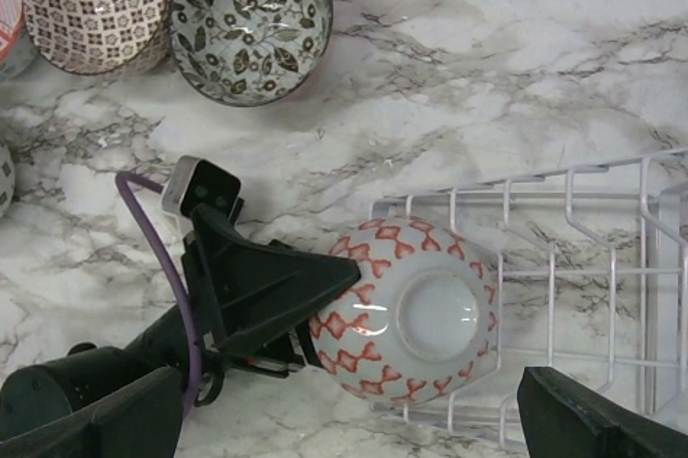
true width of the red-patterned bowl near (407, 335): 0.083 metres
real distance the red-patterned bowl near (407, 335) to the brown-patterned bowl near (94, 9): 0.373 metres
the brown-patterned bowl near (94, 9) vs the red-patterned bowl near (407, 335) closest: The red-patterned bowl
